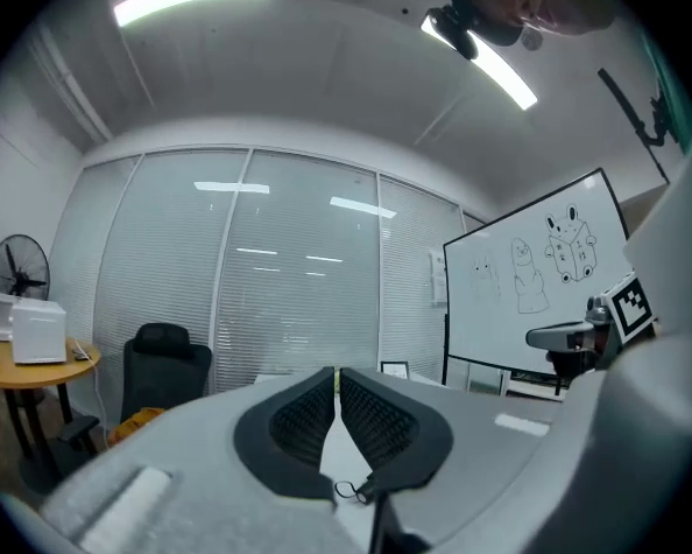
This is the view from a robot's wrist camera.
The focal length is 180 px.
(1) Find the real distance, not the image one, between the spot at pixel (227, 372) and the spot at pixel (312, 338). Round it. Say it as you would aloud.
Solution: Fifty-nine centimetres
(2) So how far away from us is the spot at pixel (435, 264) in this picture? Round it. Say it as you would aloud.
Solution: One hundred fifty-five centimetres
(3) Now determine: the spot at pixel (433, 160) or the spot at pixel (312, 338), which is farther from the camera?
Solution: The spot at pixel (433, 160)
